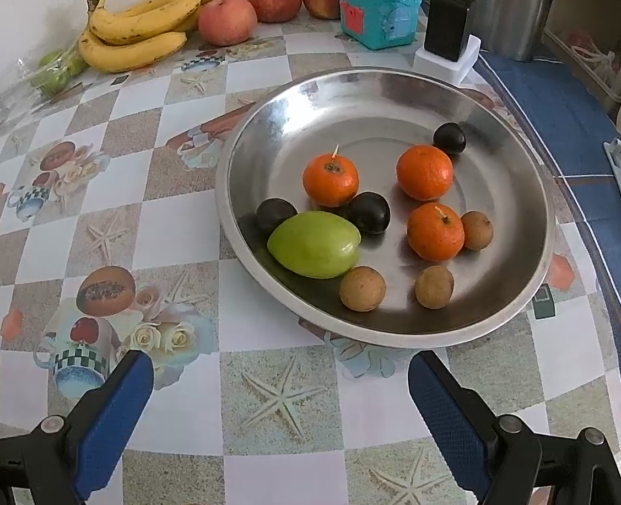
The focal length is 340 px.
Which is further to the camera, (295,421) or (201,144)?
(201,144)

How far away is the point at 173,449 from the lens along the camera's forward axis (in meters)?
0.157

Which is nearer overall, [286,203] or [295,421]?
[295,421]

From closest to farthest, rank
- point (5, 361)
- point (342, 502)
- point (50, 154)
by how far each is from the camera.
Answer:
point (342, 502) → point (5, 361) → point (50, 154)

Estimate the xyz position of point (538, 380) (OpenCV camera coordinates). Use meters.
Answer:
(0.147, 0.078, 0.167)

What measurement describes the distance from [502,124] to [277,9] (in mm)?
312

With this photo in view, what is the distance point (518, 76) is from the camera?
1.046 ft

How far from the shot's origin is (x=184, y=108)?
0.292m

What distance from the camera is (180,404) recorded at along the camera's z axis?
0.560ft

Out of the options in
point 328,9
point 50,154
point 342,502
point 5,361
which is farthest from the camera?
point 328,9

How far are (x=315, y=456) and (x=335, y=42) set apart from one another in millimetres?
400

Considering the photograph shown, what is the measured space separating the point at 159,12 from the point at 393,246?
1.261ft

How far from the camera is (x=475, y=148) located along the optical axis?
9.70 inches

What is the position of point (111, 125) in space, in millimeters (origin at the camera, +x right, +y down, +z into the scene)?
(-205, -136, 292)

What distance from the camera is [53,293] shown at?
0.206 metres

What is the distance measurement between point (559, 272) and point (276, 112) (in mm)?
247

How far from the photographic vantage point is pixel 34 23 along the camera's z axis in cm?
32.8

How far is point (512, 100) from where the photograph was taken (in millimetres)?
293

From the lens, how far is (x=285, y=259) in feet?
0.625

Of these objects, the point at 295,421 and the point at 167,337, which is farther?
the point at 167,337

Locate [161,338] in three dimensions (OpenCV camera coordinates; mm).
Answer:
(-91, 53, 189)

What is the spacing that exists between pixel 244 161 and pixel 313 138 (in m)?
0.066

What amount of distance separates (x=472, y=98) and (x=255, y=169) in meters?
0.190
